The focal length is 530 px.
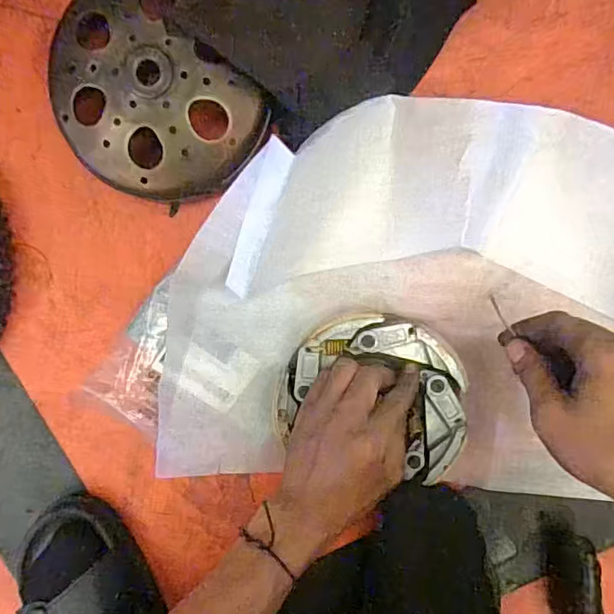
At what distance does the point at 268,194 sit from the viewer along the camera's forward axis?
31.3 centimetres

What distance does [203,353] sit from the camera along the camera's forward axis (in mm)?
407

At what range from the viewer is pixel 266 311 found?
16.26 inches

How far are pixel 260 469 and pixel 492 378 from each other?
0.642 ft

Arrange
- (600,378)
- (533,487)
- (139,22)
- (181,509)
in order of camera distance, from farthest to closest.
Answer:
(181,509) → (533,487) → (139,22) → (600,378)

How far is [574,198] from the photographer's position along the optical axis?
39.1 cm

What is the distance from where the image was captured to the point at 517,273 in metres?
0.414

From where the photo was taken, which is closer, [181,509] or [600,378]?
[600,378]

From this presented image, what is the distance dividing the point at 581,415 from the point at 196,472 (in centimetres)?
26.9

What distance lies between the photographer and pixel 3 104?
41.8cm

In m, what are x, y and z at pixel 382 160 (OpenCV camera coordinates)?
(0.054, -0.104, 0.388)

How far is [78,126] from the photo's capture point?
1.229 ft

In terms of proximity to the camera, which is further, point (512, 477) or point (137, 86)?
point (512, 477)

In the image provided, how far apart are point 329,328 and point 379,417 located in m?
0.073

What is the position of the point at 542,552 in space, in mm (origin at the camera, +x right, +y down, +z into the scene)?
(191, 200, 426)

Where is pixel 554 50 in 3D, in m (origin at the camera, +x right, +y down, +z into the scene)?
(0.179, -0.185, 0.399)

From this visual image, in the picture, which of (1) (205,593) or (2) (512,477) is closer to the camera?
(1) (205,593)

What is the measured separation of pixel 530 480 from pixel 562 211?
201mm

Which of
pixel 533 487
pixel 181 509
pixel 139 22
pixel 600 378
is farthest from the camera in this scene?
pixel 181 509

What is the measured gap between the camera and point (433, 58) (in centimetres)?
39.4

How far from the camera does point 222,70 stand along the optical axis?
14.24 inches

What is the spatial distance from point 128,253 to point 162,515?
0.221 metres

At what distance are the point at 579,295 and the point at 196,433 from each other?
0.310m
